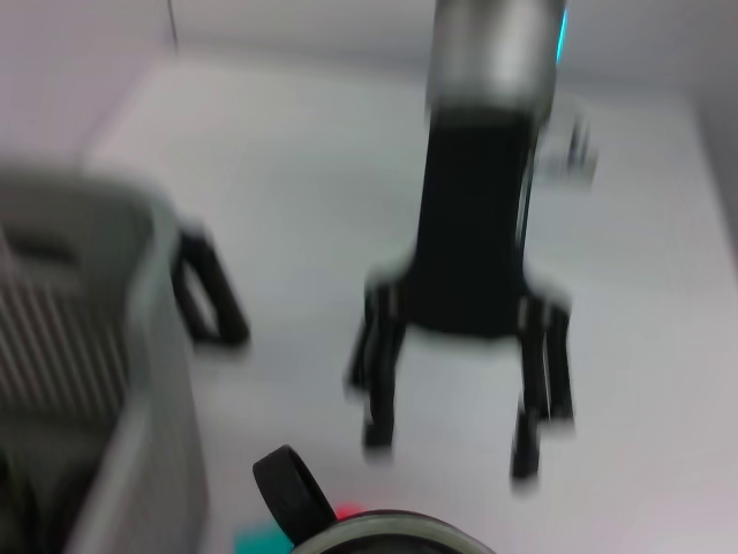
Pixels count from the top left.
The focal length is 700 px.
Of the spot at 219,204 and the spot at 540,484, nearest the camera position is the spot at 540,484.
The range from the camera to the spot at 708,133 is 30.4 inches.
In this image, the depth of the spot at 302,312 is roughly 20.5 inches.
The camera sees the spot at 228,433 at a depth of 17.6 inches.
